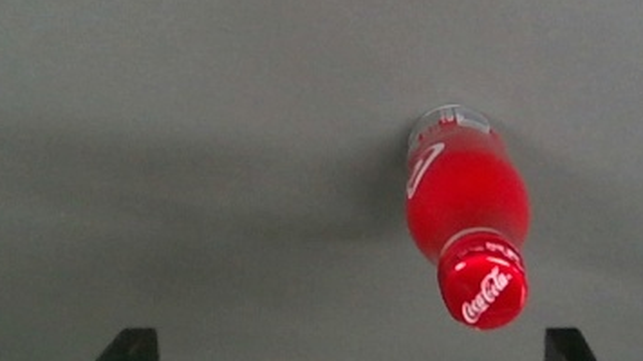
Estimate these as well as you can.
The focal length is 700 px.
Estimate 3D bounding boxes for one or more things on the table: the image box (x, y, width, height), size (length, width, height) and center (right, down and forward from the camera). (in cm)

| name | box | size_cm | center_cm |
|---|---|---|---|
| red coca-cola bottle | [406, 105, 123, 225] | [4.5, 4.1, 18.6] | [6.0, -0.2, 30.3] |

